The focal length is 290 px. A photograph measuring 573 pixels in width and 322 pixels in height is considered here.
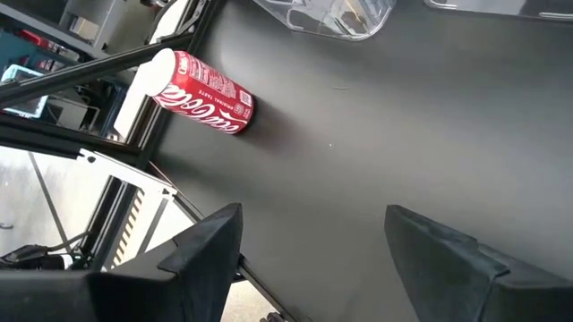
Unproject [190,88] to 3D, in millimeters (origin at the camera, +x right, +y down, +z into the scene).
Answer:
(-102, -78, 307)

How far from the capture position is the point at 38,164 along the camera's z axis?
324.6cm

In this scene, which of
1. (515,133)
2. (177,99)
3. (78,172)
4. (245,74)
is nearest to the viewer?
(515,133)

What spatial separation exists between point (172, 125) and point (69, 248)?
12.30 inches

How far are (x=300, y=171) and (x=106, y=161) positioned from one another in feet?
1.030

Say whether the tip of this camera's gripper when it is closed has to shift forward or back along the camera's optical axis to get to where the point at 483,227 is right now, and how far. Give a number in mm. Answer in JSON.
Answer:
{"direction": "forward", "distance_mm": 115}

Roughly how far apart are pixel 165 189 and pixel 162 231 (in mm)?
67

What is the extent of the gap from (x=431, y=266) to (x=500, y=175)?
0.195m

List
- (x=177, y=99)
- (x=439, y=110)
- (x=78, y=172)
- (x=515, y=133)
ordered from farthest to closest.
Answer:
(x=78, y=172) > (x=177, y=99) > (x=439, y=110) > (x=515, y=133)

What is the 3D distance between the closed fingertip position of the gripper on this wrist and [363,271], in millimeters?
190

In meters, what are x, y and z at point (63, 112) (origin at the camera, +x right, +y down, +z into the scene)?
(-1.793, -0.406, 2.306)

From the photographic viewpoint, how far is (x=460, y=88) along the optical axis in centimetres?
25.3

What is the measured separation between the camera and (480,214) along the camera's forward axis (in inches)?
8.93

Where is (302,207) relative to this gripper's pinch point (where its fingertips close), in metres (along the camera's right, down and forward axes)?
(0.006, 0.031, 0.212)

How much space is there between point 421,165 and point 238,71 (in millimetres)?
294

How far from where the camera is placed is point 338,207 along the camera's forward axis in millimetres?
296

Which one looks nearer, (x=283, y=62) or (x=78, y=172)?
(x=283, y=62)

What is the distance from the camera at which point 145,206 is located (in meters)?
0.503

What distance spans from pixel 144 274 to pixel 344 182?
0.843 feet

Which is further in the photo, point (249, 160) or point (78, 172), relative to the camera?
point (78, 172)

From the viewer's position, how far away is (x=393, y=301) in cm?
24.9

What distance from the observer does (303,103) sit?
350 millimetres

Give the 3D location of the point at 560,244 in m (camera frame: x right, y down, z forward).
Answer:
(0.187, 0.056, 0.198)

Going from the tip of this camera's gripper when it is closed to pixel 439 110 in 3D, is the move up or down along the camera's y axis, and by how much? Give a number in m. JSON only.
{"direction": "up", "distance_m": 0.066}

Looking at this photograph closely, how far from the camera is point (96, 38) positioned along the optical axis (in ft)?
7.437

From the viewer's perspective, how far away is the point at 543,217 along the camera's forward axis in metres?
0.206

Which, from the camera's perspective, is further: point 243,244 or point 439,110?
point 243,244
